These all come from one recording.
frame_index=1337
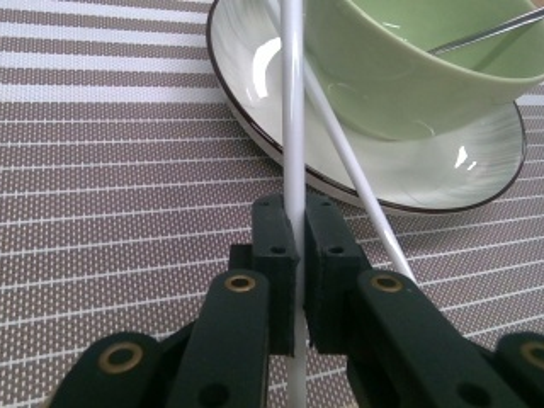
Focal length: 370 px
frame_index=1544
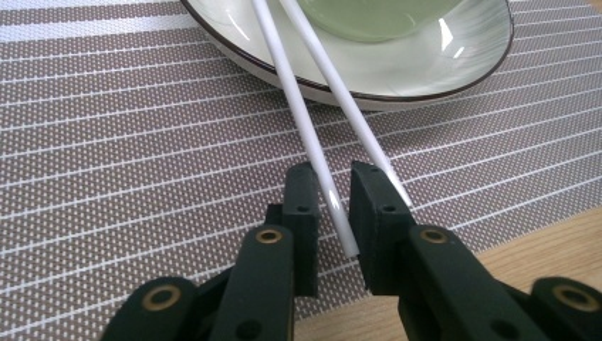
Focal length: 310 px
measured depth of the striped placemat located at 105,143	12.5cm
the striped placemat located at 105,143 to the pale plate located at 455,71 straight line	16.6cm
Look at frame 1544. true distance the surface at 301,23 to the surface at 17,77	12.7cm
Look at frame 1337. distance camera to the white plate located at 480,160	20.8cm
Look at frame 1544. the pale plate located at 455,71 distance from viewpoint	15.6cm
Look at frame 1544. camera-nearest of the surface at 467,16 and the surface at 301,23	The surface at 301,23
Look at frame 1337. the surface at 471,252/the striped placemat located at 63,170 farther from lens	The surface at 471,252
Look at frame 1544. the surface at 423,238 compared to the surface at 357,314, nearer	The surface at 423,238
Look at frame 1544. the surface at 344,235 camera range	8.7cm
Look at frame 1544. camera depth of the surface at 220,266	11.0cm
